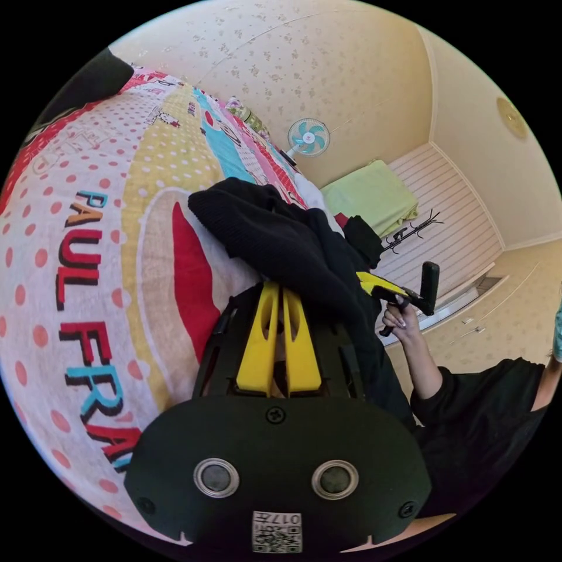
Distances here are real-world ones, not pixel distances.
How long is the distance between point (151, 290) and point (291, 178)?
80.8cm

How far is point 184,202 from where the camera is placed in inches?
4.30

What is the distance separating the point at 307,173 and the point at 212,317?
2342mm

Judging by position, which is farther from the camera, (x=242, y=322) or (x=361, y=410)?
(x=242, y=322)

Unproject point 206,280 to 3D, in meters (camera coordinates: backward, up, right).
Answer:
(-0.096, 0.003, -0.048)

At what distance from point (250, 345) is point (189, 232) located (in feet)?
0.285

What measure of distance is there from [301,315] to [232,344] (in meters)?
0.041

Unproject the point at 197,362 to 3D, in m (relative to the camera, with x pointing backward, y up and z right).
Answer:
(-0.070, -0.037, -0.042)

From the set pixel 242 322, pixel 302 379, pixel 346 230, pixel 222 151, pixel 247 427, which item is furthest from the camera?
pixel 346 230

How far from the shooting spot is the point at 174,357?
0.060 meters

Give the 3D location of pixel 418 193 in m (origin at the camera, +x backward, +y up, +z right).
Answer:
(-1.827, 1.472, 2.151)

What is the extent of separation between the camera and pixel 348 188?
6.695ft

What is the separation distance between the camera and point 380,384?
1.192 ft

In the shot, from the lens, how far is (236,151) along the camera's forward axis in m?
0.327

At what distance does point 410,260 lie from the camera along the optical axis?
199.9 centimetres

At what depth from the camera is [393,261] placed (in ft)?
7.017

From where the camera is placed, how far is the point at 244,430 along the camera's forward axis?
0.040m

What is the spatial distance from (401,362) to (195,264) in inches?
67.72

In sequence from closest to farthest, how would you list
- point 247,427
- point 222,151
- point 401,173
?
point 247,427 → point 222,151 → point 401,173

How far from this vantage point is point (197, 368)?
2.68 inches

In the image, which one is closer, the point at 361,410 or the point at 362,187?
the point at 361,410

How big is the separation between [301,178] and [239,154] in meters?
0.492

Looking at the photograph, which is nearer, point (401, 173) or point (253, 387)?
point (253, 387)
